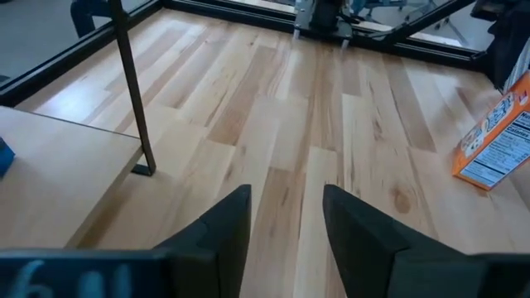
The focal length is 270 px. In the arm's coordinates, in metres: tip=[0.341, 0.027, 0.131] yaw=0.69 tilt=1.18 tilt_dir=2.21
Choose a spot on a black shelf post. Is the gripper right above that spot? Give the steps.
Black shelf post: pixel (132, 91)
Going straight down, the gripper lands: below the image
Offset right in the image ≈ -0.112 m
Offset up in the image ≈ 0.120 m
Image right, in the arm's axes = (cos(yaw), sin(yaw)) = (cos(0.69), sin(0.69)) = (0.771, 0.637)
Image up, in the arm's axes = (-sin(yaw), cos(yaw)) = (-0.637, 0.771)
Move = offset right · image right + offset up · image up = -0.112 · (0.771, 0.637) + 0.120 · (-0.637, 0.771) = (-0.163, 0.021) m
Goal = tip + move = (0.341, 0.027) + (-0.163, 0.021) = (0.178, 0.048) m
Distance to move = √((-0.163)² + 0.021²) = 0.164 m
Lined up (within 0.02 m)? 0.164 ≥ 0.02, so no
